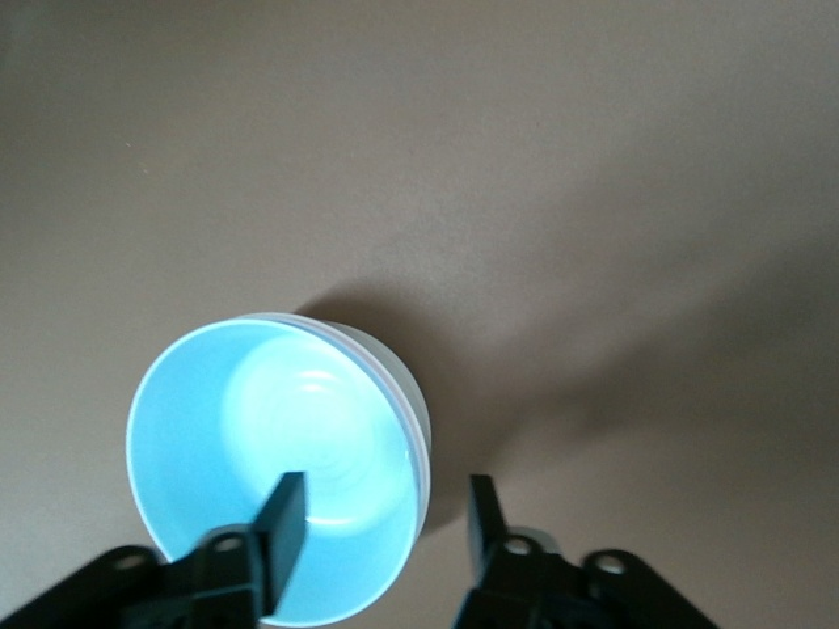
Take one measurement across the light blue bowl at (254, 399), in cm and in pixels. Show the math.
Physical span ≈ 11.2 cm
Edge pixels: (129, 469), (428, 469)
Apparent span = 428 − 129 = 299 px
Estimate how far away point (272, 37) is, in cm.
22.5
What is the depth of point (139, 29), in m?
0.242
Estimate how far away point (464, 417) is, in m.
0.225
